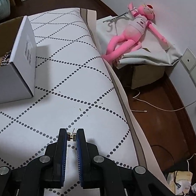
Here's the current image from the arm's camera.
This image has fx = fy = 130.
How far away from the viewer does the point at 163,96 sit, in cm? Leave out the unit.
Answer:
70.7
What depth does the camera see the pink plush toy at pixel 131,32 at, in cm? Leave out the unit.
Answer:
61.7
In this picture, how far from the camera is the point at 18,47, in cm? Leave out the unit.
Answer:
12.7
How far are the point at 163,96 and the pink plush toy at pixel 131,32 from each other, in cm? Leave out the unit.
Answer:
38.3
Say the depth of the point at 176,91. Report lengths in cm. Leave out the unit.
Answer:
63.7
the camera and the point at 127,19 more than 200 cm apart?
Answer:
No
